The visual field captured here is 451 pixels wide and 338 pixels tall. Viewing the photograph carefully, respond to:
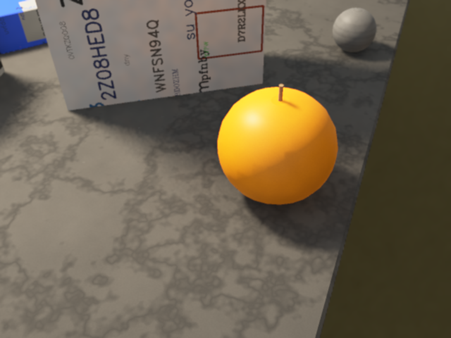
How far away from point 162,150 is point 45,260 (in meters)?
0.115

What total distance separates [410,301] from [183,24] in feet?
3.036

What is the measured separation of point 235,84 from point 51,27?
0.153 metres

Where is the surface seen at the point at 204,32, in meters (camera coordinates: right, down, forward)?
(-0.016, -0.106, 0.364)

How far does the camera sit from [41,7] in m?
0.325

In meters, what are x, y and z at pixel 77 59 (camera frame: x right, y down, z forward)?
(-0.113, -0.084, 0.356)

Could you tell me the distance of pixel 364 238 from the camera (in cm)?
118.8

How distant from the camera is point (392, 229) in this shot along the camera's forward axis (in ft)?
3.959

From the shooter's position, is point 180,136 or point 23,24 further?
point 23,24

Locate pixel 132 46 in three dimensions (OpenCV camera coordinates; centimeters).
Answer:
(-7.1, -9.4, 35.9)

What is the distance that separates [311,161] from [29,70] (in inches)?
11.83

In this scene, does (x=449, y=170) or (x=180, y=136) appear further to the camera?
(x=449, y=170)

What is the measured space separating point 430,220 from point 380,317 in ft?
1.126

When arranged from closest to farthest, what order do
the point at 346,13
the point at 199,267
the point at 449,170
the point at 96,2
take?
the point at 199,267
the point at 96,2
the point at 346,13
the point at 449,170

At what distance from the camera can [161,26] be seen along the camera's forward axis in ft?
1.158

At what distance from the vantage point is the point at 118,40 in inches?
13.89

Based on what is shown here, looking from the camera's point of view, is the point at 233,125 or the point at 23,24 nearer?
the point at 233,125

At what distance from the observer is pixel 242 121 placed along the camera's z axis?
267mm

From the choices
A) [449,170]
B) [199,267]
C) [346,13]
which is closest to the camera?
[199,267]

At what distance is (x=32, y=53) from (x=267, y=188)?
312mm

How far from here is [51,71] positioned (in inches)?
16.96

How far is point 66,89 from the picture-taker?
0.370 m

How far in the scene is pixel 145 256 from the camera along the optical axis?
274 mm
